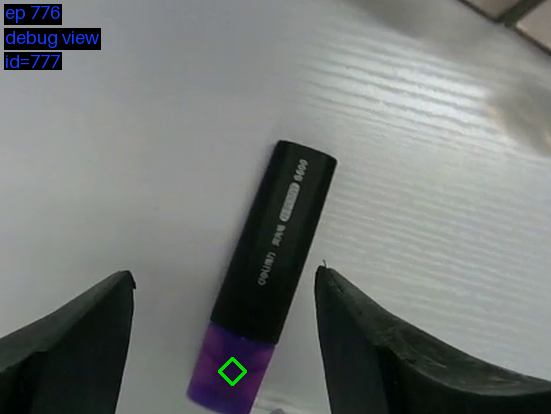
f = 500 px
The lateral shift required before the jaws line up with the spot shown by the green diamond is 0.2 cm right.
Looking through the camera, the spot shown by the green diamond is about 18.5 cm away.
